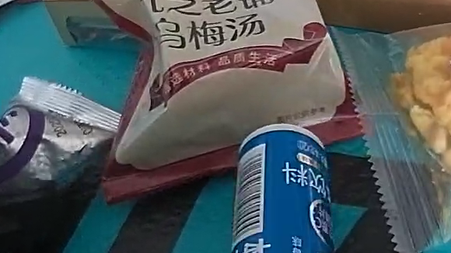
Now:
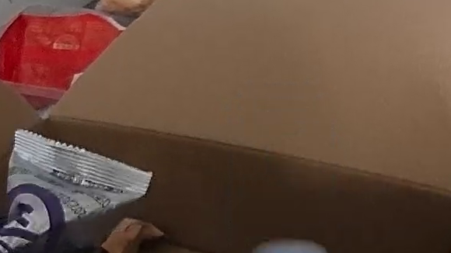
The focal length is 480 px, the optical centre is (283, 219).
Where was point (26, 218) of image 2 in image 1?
moved
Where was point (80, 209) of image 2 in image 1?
moved
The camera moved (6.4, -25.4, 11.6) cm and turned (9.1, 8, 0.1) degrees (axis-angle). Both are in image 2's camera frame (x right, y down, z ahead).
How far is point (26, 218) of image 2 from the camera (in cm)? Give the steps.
In image 1: it moved, so can't triangulate
Depth by eye ≈ 15.1 cm
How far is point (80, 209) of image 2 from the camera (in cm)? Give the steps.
In image 1: it moved, so can't triangulate
Depth by eye ≈ 16.3 cm
